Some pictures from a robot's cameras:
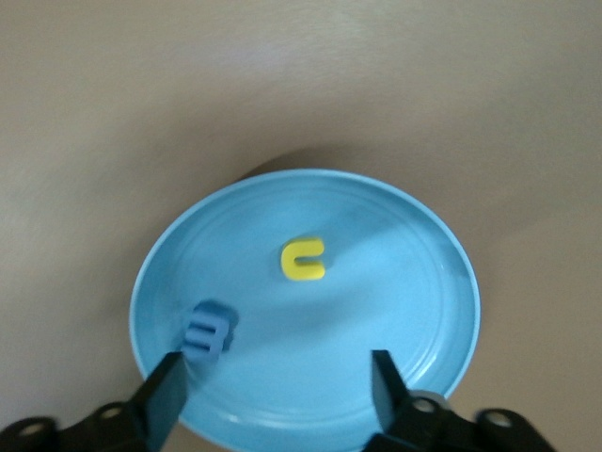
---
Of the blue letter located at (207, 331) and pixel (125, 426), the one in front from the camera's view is pixel (125, 426).
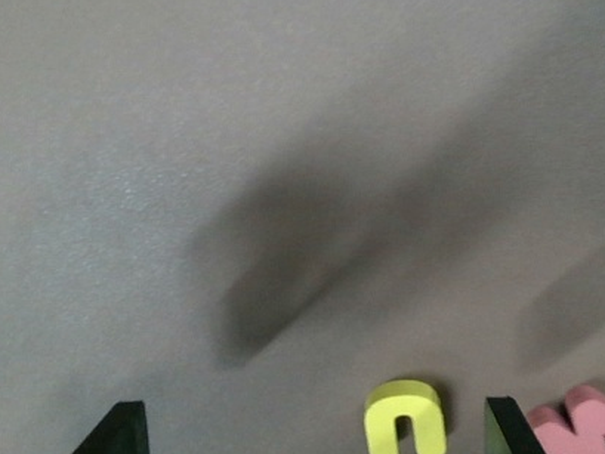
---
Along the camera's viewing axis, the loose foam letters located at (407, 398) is 0.172 meters out.
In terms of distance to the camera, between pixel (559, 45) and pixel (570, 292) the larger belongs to pixel (570, 292).
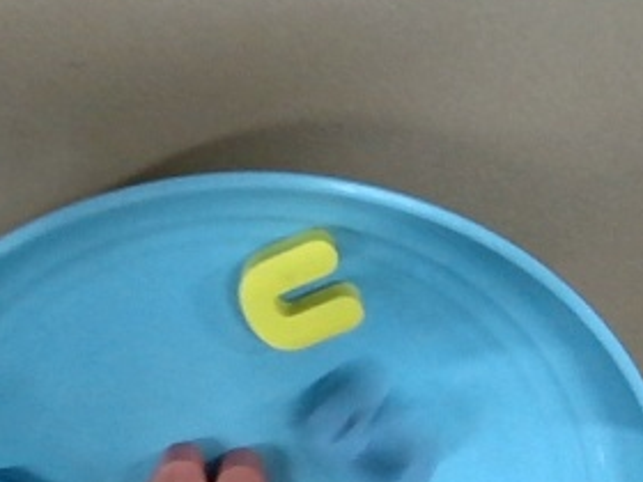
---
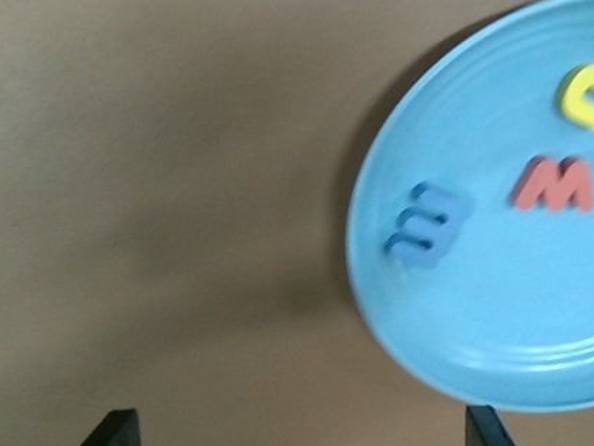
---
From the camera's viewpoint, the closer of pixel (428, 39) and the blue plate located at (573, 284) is pixel (428, 39).
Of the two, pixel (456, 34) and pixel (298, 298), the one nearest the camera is pixel (456, 34).
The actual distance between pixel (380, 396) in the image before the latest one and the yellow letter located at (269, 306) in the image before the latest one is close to 0.038 meters.
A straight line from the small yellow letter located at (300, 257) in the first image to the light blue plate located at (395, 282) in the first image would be 0.060 meters long.
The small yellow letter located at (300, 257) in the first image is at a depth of 0.210 meters.
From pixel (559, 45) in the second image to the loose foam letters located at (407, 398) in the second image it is 0.109 meters.
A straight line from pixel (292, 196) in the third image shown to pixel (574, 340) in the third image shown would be 0.070 meters long.
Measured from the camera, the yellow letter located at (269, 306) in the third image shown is 0.195 meters away.
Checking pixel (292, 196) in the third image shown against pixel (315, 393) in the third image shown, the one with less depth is pixel (292, 196) in the third image shown.
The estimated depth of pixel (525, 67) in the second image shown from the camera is 0.142 meters.
